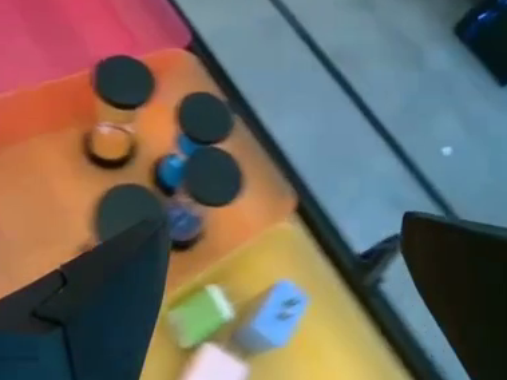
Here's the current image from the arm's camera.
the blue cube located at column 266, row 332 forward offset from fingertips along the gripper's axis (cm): 15.3
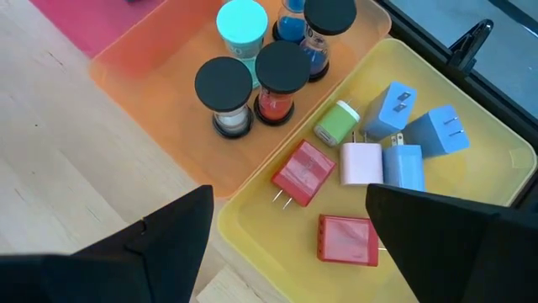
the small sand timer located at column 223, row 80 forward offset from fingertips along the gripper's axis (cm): 13.0
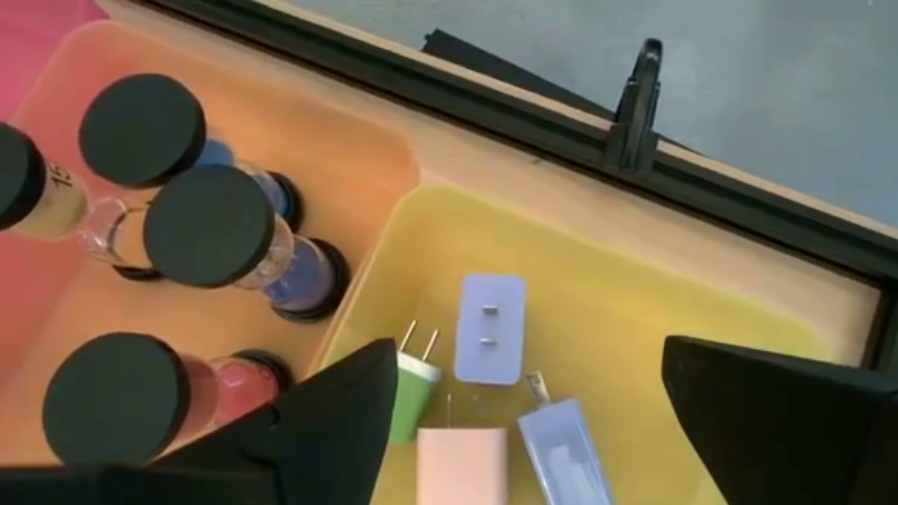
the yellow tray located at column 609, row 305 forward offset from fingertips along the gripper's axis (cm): 14.6
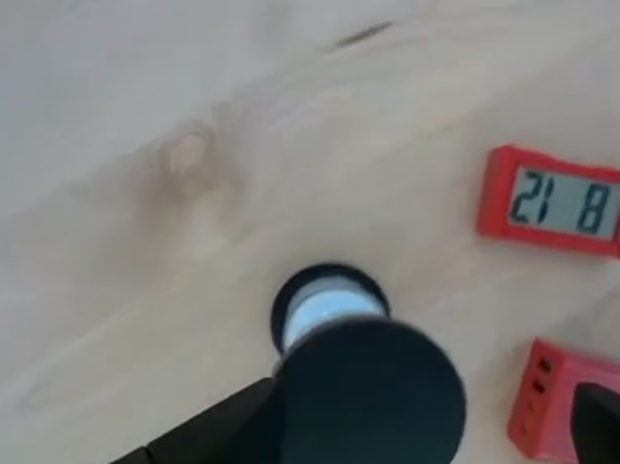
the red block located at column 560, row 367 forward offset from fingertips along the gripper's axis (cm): 9.8
